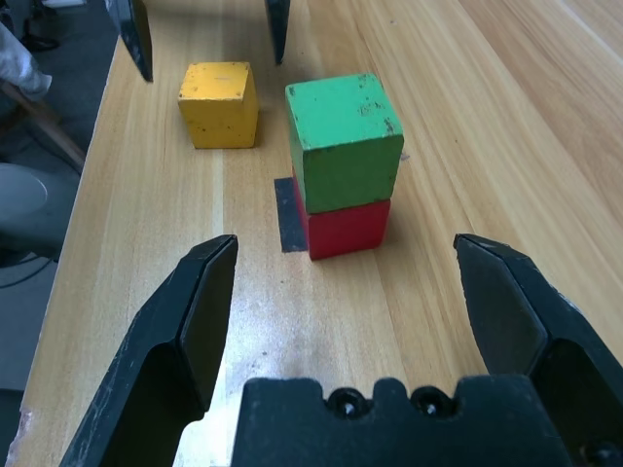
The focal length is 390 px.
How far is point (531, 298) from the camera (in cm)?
8.5
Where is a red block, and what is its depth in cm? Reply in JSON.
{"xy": [353, 229], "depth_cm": 18.9}
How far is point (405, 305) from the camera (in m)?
0.189
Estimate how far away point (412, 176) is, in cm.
23.6
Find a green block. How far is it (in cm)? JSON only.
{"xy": [347, 140], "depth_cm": 14.4}
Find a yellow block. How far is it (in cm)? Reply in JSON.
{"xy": [217, 101], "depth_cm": 22.5}
